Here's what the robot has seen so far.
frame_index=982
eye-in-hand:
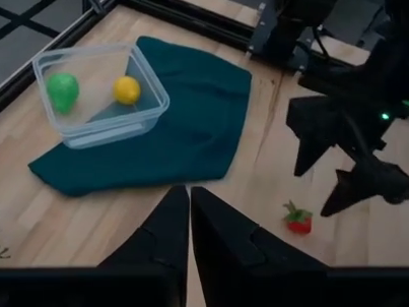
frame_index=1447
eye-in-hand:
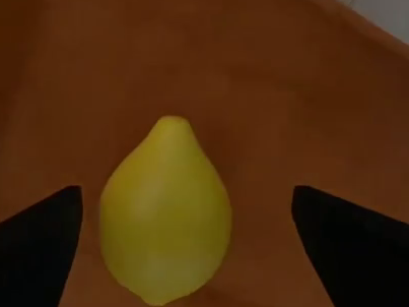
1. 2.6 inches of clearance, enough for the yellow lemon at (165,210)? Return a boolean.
true
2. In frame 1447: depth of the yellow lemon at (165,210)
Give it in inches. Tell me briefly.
The distance between the lens and the yellow lemon at (165,210) is 4.1 inches.
